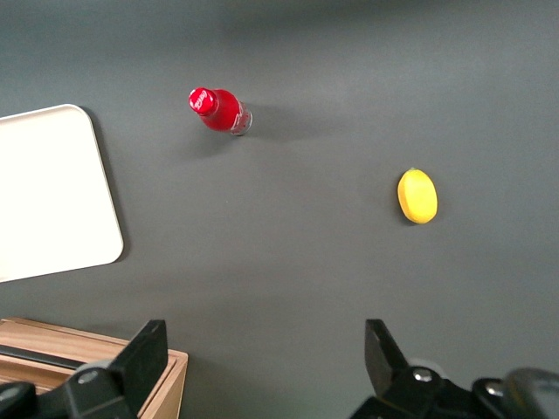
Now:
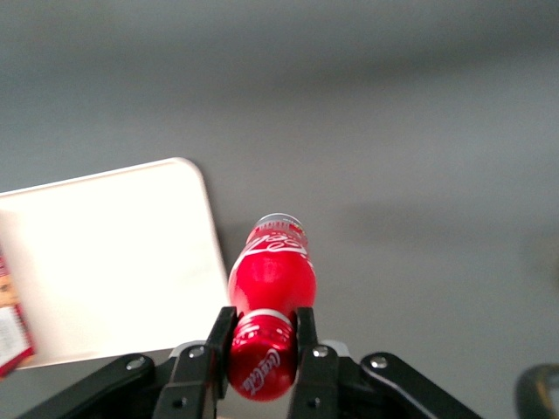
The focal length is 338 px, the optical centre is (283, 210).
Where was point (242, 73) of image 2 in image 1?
[115, 39]
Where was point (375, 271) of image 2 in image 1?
[228, 202]
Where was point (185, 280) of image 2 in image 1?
[73, 210]
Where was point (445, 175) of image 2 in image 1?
[279, 122]
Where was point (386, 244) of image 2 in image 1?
[236, 180]
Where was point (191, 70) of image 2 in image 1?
[74, 36]
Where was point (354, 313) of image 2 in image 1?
[213, 240]
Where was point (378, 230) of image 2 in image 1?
[228, 168]
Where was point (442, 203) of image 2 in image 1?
[279, 145]
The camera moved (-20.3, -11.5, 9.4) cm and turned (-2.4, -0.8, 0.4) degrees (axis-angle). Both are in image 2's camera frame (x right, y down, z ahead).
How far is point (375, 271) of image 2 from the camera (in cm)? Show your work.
Same point in image 1: (228, 202)
Lens distortion: small
Corrected for the turn = (228, 202) rotated by (2.4, 0.8, -0.4) degrees = (233, 188)
Disparity in x = 233 − 375 = -142 px
Pixels from centre = 233 − 283 = -50 px
Depth = (focal length × move right − pixels from centre × move ahead) ÷ disparity = (338 × (-20.3) − (-50) × 9.4) ÷ (-142) = (-6861.4 − (-470)) ÷ (-142) = -6391.4 ÷ (-142) = 45.0 cm
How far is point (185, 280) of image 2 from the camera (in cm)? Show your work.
Same point in image 1: (73, 210)
Lens distortion: small
Corrected for the turn = (73, 210) rotated by (2.4, 0.8, -0.4) degrees = (79, 197)
Disparity in x = 79 − 185 = -106 px
Pixels from centre = 79 − 283 = -204 px
Depth = (focal length × move right − pixels from centre × move ahead) ÷ disparity = (338 × (-20.3) − (-204) × 9.4) ÷ (-106) = (-6861.4 − (-1917.6)) ÷ (-106) = -4943.8 ÷ (-106) = 46.6 cm
